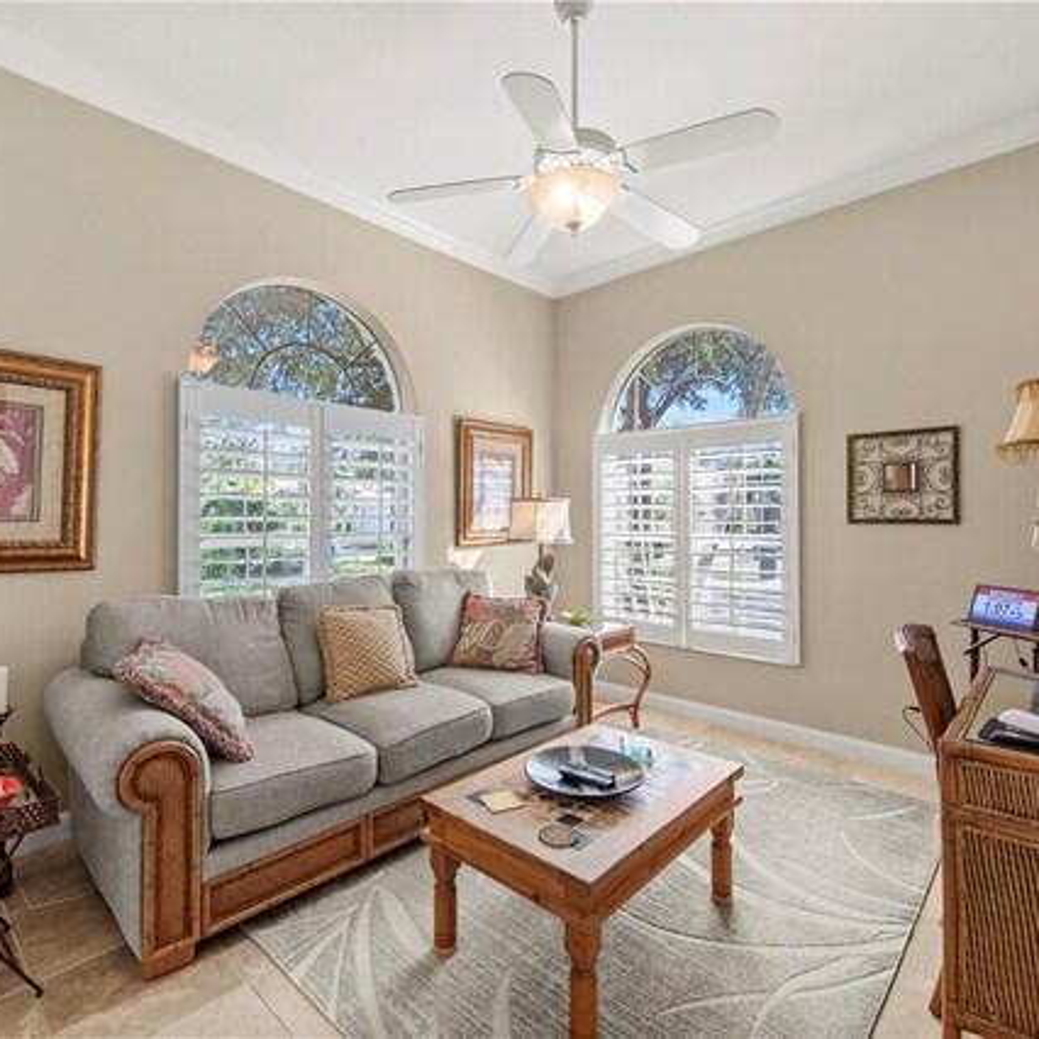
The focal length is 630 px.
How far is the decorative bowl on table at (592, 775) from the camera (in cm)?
199.1
